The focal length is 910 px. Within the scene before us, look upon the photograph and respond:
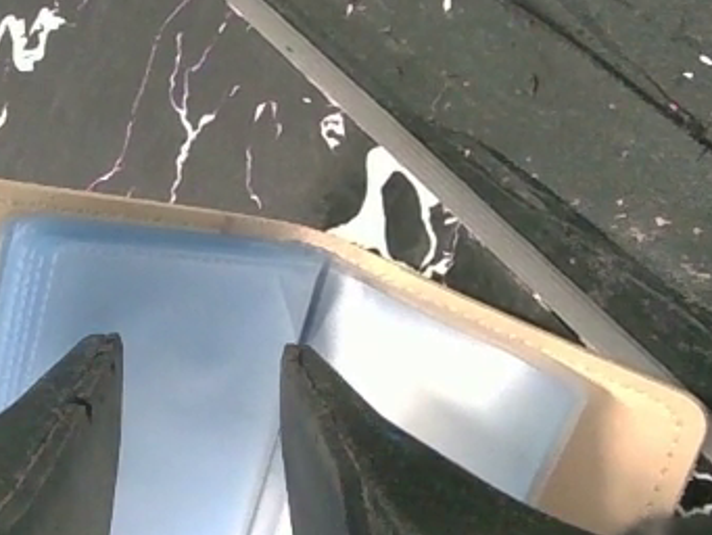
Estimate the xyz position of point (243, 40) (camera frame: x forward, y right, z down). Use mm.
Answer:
(196, -25, -50)

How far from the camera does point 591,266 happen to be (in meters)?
0.168

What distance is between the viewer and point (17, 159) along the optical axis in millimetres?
245

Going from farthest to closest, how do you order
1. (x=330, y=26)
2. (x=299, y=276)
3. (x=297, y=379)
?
(x=330, y=26) → (x=299, y=276) → (x=297, y=379)

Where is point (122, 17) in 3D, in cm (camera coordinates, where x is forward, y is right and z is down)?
(21.7, -5.8, -6.2)

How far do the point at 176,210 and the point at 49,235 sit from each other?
0.025 meters

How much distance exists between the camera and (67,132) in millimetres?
231

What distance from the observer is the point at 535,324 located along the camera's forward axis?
0.528 ft

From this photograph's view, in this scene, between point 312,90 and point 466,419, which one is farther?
point 312,90

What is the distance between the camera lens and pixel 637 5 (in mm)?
154

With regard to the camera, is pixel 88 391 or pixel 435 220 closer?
pixel 88 391

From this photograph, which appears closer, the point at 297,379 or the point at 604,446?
the point at 297,379

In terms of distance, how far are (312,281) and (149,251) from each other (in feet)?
0.114

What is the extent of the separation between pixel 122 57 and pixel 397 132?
0.260 ft

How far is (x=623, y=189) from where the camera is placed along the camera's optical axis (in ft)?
0.530

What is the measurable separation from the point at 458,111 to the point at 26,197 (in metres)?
0.083

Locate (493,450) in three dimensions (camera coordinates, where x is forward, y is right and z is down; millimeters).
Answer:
(156, 22, 30)

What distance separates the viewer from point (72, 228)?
14.4 cm

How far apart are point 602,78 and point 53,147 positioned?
0.473 ft

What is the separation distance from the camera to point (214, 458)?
0.560 ft

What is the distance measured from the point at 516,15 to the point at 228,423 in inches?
3.60

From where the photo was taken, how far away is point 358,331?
0.171m

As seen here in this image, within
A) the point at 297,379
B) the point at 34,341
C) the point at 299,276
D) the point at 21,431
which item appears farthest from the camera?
the point at 299,276
